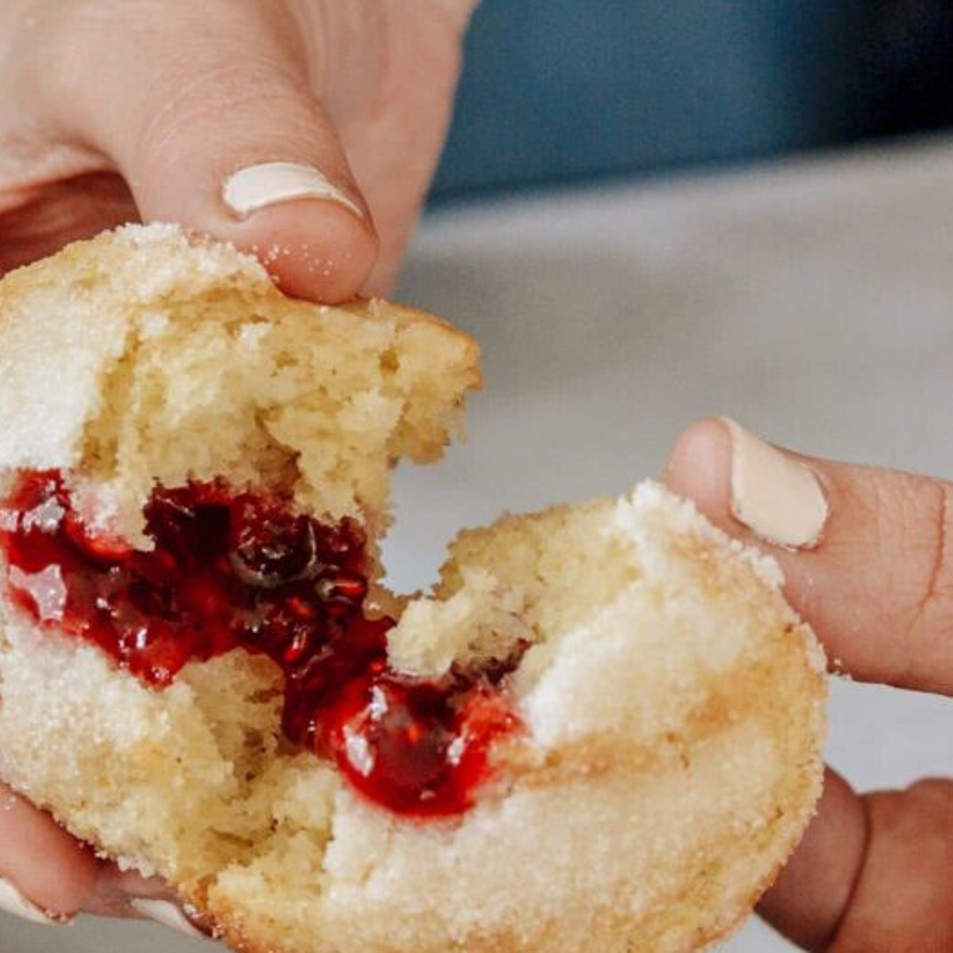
[request] In the real world, how long is the raspberry jam filling at pixel <262, 613>?
a: 3 inches b: 2 inches c: 5 inches d: 8 inches
[reply] b: 2 inches
[request] Give me the depth of the sugar-coated muffin at pixel <328, 690>.
a: 21 inches b: 10 inches c: 4 inches d: 2 inches
[reply] b: 10 inches
[request] What's the distance to the raspberry jam filling at pixel <262, 613> from the camera position?
a: 21 inches b: 10 inches c: 5 inches
[reply] b: 10 inches
